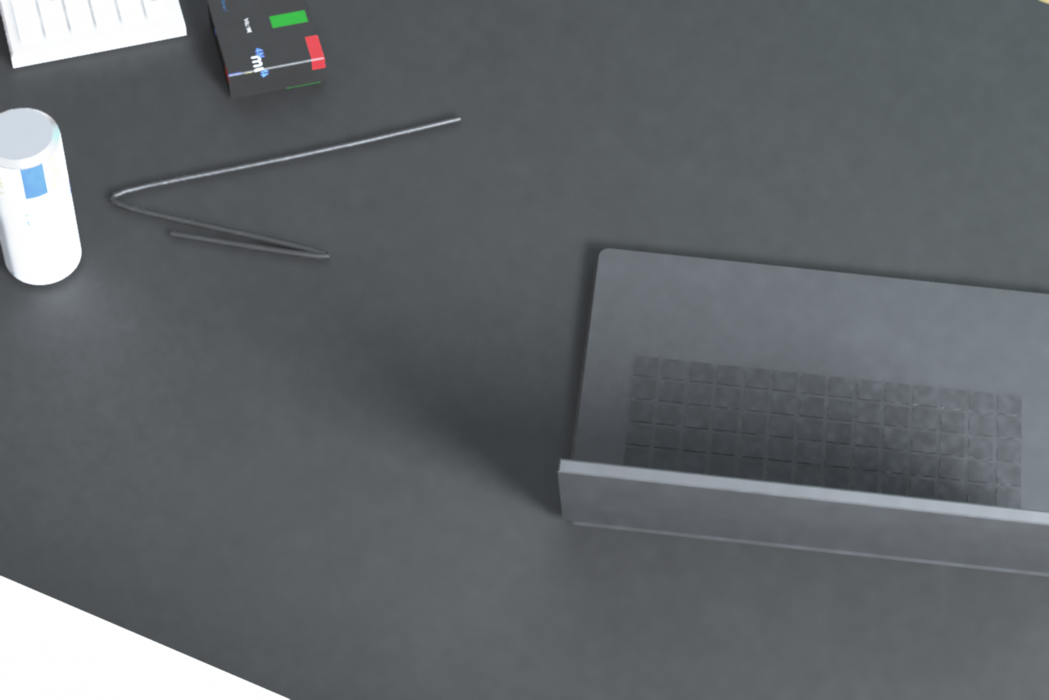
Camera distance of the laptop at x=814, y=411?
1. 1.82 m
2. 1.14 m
1
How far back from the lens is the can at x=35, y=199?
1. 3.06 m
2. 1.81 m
2
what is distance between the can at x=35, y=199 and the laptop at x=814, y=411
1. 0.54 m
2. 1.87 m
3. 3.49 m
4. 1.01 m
1
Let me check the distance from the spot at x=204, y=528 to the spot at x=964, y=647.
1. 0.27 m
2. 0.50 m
2
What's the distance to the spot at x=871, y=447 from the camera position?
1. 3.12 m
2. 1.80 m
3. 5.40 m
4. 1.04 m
2
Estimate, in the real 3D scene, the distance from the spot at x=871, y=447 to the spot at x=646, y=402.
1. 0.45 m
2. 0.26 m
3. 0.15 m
3
